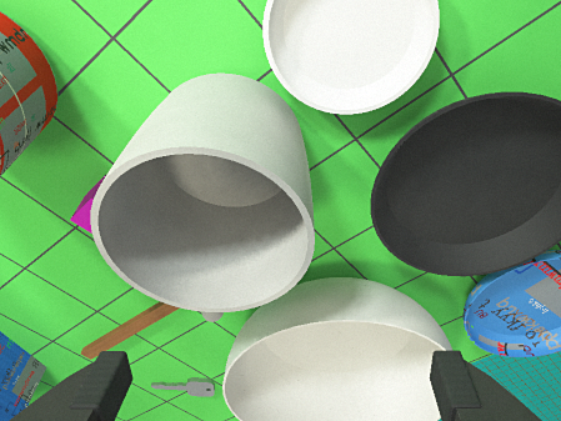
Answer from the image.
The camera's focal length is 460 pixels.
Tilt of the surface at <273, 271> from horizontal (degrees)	88 deg
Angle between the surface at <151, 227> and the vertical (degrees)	3 deg
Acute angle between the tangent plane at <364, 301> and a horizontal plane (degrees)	83 deg
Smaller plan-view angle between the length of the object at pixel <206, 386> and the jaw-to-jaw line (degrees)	7 deg
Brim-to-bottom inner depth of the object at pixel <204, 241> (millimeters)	65 millimeters
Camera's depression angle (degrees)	51 deg
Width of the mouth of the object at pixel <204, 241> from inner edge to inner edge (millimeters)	77 millimeters
